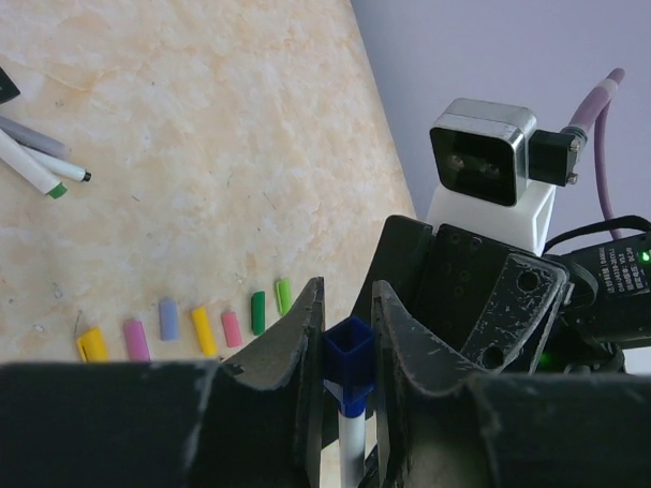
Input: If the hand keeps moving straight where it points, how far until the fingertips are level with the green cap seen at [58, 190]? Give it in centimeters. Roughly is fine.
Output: 11
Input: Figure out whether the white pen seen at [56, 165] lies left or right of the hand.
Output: left
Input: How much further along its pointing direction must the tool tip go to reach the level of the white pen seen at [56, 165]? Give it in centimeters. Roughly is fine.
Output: 13
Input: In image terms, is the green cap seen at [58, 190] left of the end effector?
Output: yes
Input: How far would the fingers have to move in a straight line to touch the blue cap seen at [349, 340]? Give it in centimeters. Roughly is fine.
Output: 2
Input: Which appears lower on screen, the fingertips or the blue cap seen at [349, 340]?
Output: the blue cap seen at [349, 340]
